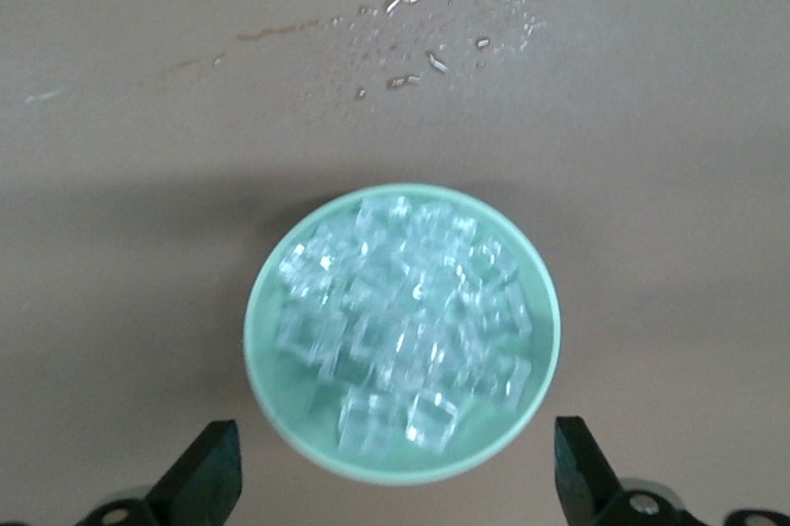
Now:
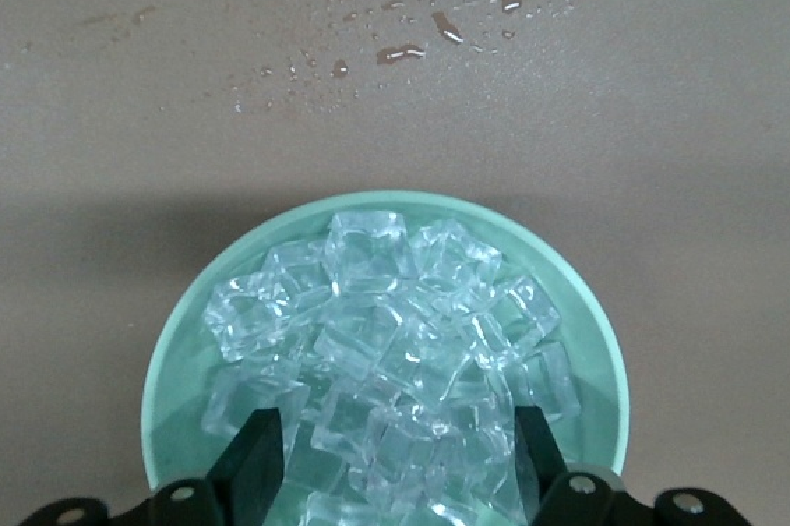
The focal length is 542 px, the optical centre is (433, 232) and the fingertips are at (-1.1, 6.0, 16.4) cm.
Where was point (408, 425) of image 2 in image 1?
[415, 340]
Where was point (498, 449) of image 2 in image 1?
[477, 355]
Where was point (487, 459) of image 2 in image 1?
[470, 361]
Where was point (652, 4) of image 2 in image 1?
[584, 40]
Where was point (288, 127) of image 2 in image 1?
[324, 135]
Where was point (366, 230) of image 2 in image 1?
[384, 208]
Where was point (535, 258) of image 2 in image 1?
[498, 227]
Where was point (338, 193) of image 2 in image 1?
[361, 181]
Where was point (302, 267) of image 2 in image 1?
[341, 234]
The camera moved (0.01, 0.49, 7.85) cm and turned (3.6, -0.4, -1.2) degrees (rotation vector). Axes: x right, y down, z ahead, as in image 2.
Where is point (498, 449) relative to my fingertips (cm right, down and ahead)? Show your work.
Same point in image 1: (477, 355)
Lens distortion: small
With the camera's turn undone = (477, 355) rotated by (-3.6, 0.4, 1.2) degrees = (479, 392)
Disparity in y = 392 − 449 = -57 px
Pixels from centre = 392 − 232 = 160 px
Depth = (focal length × move down − pixels from centre × move ahead) ÷ disparity = (542 × 0.49 − 160 × 7.85) ÷ (-57) = (265.58 − 1256) ÷ (-57) = -990.42 ÷ (-57) = 17.4 cm
Right of the camera = (x − centre x) × depth ÷ focal length = (498 − 433) × 17.4 ÷ 542 = 2.1 cm
Down from the camera = (y − centre y) × depth ÷ focal length = (449 − 232) × 17.4 ÷ 542 = 7.0 cm
Offset = (right, down, depth) − fingertips = (2.1, 7.0, 17.4) − (-1.1, 6.0, 16.4) = (3.2, 1.0, 1.0) cm
Between the fingers? maybe
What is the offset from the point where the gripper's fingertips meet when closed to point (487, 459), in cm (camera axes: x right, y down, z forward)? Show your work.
Same point in image 1: (470, 361)
Lens distortion: small
With the camera's turn undone = (470, 361) rotated by (-3.6, 0.4, 1.2) degrees = (471, 398)
Disparity in y = 398 − 459 = -61 px
Pixels from centre = 398 − 232 = 166 px
Depth = (focal length × move down − pixels from centre × move ahead) ÷ disparity = (542 × 0.49 − 166 × 7.85) ÷ (-61) = (265.58 − 1303.1) ÷ (-61) = -1037.52 ÷ (-61) = 17.0 cm
Right of the camera = (x − centre x) × depth ÷ focal length = (487 − 433) × 17.0 ÷ 542 = 1.7 cm
Down from the camera = (y − centre y) × depth ÷ focal length = (459 − 232) × 17.0 ÷ 542 = 7.1 cm
Offset = (right, down, depth) − fingertips = (1.7, 7.1, 17.0) − (-1.1, 6.0, 16.4) = (2.8, 1.1, 0.6) cm
Between the fingers? maybe
